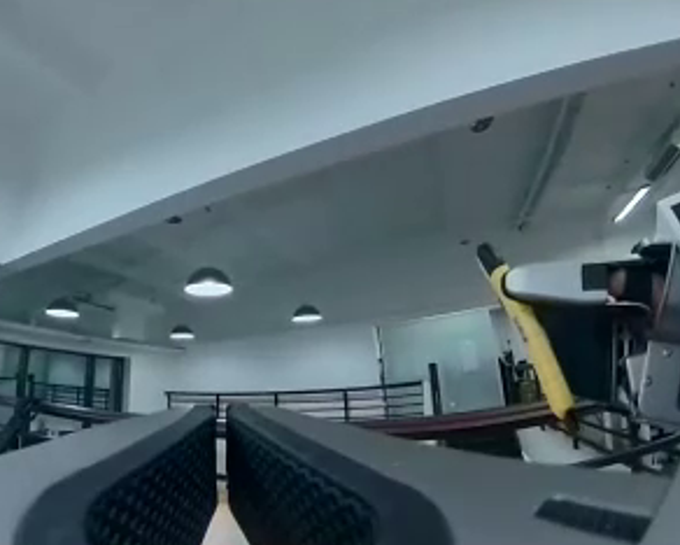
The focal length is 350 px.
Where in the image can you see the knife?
(532, 345)

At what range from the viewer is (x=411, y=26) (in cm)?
163.1

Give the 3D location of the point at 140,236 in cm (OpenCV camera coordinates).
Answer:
(-309.2, -55.0, 489.1)

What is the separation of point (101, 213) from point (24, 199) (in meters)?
1.499

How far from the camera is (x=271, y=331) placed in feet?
24.570

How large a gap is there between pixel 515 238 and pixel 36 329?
922.0cm

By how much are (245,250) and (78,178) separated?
4.013 m

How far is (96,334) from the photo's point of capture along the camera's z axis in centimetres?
565.0

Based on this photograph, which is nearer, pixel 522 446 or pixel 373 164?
pixel 373 164

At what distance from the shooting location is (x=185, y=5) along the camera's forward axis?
2.093m

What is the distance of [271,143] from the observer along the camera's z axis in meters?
1.641

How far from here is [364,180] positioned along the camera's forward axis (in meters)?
4.818

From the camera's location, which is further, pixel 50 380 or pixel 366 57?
pixel 50 380

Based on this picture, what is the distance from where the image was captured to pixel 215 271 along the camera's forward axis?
364.3 cm

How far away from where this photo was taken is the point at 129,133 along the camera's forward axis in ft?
6.724

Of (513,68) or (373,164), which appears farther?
(373,164)

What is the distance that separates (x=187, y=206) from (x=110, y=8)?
1.841 metres

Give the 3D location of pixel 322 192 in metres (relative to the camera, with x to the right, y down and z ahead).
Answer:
(-0.215, -1.113, 4.873)
